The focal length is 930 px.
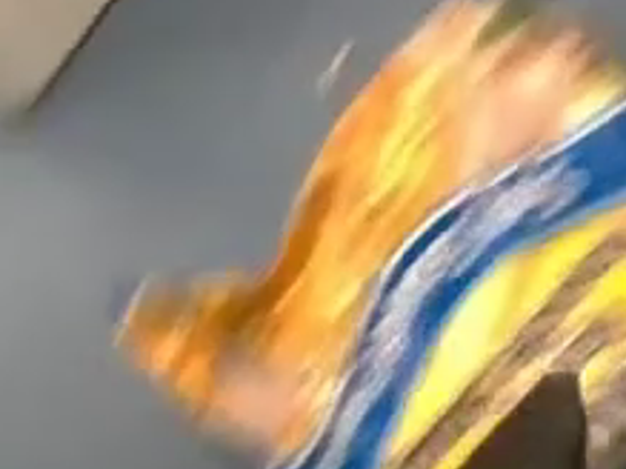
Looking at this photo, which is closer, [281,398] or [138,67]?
[281,398]

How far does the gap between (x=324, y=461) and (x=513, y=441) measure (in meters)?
0.110

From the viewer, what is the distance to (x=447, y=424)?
0.174 meters

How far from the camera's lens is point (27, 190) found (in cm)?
30.1

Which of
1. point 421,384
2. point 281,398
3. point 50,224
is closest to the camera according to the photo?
point 421,384

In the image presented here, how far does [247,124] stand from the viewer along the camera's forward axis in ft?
0.884

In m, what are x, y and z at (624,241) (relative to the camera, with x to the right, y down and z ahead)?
(0.058, 0.001, 0.167)

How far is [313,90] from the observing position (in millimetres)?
262

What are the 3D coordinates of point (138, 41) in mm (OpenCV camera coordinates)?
(-51, -59, 303)

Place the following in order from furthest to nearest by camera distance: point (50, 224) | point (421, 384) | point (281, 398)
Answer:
point (50, 224)
point (281, 398)
point (421, 384)

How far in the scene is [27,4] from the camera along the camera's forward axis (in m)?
0.298

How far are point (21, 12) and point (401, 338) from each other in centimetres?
17.3

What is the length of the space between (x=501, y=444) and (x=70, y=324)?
206 mm

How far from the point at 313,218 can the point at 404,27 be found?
0.072m

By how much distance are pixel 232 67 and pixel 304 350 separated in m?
0.109

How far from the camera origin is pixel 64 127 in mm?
304

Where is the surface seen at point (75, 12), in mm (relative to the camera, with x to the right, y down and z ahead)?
(-71, -68, 310)

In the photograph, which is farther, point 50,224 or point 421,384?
point 50,224

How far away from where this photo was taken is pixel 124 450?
0.813 feet

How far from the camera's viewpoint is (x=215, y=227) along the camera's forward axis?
261 millimetres

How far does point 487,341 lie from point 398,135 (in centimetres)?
5.5

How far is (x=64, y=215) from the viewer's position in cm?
28.9

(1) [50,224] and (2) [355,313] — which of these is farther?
(1) [50,224]
